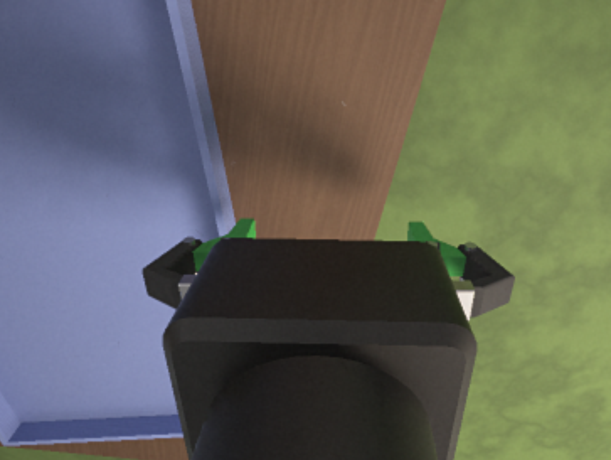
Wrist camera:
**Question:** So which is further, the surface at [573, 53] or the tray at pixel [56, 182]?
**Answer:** It would be the tray at pixel [56, 182].

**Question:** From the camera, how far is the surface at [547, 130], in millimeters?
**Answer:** About 175 mm.

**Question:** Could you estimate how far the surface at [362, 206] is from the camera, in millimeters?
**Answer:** 200 mm from the camera.

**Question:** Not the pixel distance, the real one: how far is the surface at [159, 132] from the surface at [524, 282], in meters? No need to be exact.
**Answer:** The distance is about 0.21 m.

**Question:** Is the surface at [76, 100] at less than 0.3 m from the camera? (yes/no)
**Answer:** yes

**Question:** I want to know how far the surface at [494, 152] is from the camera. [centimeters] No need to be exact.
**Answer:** Its depth is about 18 cm.

